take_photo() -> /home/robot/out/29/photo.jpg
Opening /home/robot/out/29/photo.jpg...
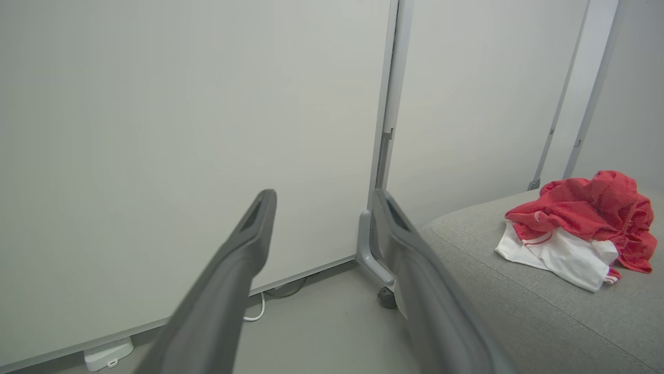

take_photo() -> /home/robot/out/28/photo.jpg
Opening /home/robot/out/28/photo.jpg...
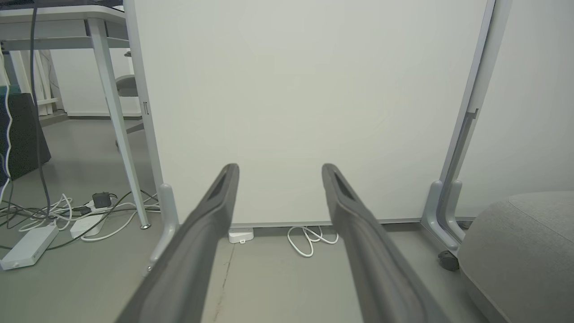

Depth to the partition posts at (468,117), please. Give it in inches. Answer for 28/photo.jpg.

28.3 inches.

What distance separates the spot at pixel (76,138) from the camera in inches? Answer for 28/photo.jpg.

82.1 inches.

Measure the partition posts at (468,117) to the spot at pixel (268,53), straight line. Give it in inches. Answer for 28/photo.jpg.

27.0 inches.

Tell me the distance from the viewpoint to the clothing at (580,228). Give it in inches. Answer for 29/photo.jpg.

15.0 inches.

